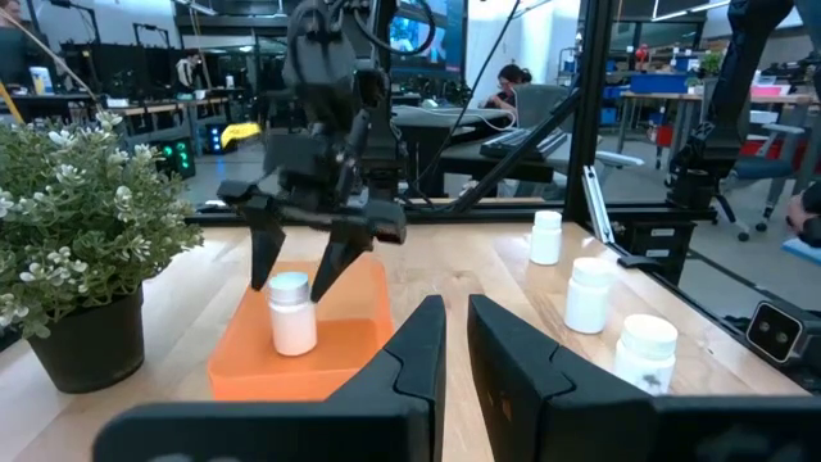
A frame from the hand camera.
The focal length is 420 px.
Input: In the camera view, does sliding the bottle at <291, 307> away from the cap at <648, 333> mean moving it left or right?
Output: left
Input: Scanning sideways across the image, starting from which edge, left or right, would the cap at <648, 333> turn up later?
Output: left
